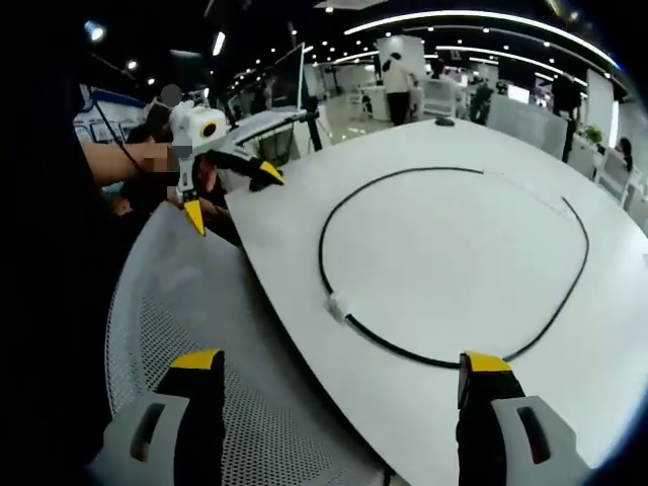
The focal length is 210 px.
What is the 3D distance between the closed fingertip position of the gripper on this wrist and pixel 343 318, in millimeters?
111

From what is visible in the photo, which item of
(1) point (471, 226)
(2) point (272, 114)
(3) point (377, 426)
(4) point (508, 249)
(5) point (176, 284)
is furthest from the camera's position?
(2) point (272, 114)

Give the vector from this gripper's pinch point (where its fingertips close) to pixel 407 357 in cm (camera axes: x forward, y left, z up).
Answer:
(6.3, -7.0, -4.5)

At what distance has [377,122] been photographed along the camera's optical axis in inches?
137.04

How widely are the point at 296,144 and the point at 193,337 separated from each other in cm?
210.5

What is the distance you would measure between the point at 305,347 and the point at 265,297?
0.372ft

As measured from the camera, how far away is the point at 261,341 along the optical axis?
0.233 m

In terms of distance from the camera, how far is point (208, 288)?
248 mm

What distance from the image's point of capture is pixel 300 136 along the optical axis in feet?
6.099

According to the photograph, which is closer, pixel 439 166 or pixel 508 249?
pixel 508 249

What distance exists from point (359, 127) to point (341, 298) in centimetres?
391.6

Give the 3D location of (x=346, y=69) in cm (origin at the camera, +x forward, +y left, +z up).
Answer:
(400.9, -34.1, 465.9)

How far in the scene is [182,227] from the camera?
27.9 cm

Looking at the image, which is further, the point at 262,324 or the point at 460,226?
the point at 460,226

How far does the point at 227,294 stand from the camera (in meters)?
0.268

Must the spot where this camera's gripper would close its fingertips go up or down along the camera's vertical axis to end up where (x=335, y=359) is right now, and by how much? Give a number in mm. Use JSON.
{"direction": "down", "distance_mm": 51}

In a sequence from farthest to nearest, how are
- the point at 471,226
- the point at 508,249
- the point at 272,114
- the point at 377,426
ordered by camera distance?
the point at 272,114 → the point at 471,226 → the point at 508,249 → the point at 377,426

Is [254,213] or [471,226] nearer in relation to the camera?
[471,226]

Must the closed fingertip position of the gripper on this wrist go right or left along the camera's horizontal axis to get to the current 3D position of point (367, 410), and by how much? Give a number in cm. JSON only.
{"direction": "right", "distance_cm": 2.7}

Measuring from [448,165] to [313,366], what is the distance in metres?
0.520

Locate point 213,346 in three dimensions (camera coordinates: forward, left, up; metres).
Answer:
(0.182, 0.125, -0.099)

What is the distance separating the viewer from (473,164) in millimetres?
442

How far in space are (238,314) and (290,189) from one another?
33.7cm

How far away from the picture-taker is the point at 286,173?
57.8 centimetres

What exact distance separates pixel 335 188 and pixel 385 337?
33.6 centimetres

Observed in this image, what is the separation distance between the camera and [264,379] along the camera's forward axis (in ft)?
0.613

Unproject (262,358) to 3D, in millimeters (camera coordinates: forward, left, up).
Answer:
(212, 80, -121)
